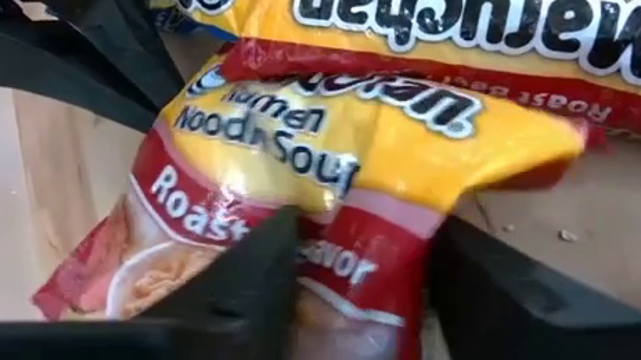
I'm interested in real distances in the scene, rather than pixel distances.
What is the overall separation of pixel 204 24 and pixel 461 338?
123mm

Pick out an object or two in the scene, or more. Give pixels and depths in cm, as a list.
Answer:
- red Roast-flavour packet (350, 238): 9.3 cm

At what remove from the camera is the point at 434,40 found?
0.098 m

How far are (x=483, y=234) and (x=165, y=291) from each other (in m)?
0.081

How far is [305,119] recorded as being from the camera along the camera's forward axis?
0.350ft

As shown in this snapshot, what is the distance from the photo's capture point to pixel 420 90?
0.322 feet

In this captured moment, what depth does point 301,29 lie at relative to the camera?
0.109m

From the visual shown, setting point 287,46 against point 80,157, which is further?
point 80,157

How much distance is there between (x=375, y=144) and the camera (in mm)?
95

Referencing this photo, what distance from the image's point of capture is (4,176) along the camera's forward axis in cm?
23.8

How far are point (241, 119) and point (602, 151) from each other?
0.305ft

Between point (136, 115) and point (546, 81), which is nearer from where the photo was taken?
point (546, 81)

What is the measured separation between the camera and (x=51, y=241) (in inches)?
8.28

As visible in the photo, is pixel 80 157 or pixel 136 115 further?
pixel 80 157

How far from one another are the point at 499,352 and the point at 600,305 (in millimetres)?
17

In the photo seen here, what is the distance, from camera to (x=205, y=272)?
0.073 m

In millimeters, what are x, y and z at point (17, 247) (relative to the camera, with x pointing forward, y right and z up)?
(222, -148, -33)

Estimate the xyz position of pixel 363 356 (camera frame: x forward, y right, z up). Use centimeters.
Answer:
(9.1, 0.8, -3.5)
